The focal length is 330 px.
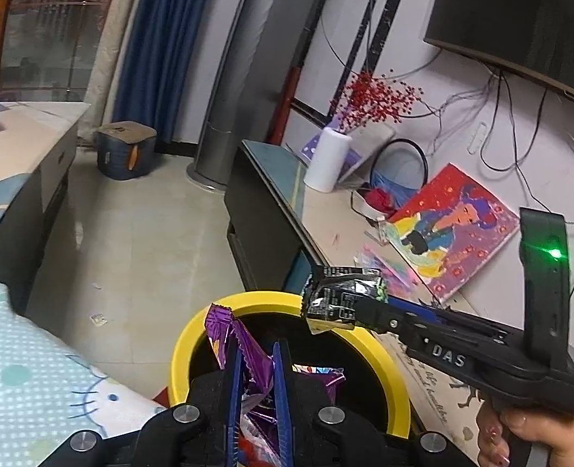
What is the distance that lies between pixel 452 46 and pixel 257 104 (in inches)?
44.75

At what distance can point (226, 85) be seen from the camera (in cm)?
159.5

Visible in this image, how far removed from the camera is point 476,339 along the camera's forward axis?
0.540 feet

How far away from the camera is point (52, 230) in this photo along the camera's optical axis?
1.087 m

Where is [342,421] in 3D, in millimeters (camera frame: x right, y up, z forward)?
(15, -46, 73)

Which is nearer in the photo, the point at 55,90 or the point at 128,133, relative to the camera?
the point at 128,133

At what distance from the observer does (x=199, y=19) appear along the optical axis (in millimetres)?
1559

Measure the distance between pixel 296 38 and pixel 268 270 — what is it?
133.5cm

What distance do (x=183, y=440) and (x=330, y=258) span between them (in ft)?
2.190

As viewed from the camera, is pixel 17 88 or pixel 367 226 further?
pixel 17 88

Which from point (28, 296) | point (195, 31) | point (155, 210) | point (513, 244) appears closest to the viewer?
point (513, 244)

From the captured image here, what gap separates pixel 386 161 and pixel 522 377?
105.5 centimetres

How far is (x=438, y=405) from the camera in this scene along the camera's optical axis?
0.452 meters

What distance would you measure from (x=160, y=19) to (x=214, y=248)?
128.4cm

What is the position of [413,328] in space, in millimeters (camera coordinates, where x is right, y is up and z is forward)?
(77, -55, 184)

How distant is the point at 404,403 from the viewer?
33.2 centimetres

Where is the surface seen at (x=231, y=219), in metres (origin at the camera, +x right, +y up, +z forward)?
(-0.216, 0.055, 1.296)

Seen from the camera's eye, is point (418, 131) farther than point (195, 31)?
No

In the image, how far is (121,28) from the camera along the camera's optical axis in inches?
55.09

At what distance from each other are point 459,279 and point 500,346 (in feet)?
2.066

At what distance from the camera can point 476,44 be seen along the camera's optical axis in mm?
684

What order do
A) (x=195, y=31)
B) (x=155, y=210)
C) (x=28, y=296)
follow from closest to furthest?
(x=28, y=296) → (x=155, y=210) → (x=195, y=31)

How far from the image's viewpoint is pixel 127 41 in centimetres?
146.7
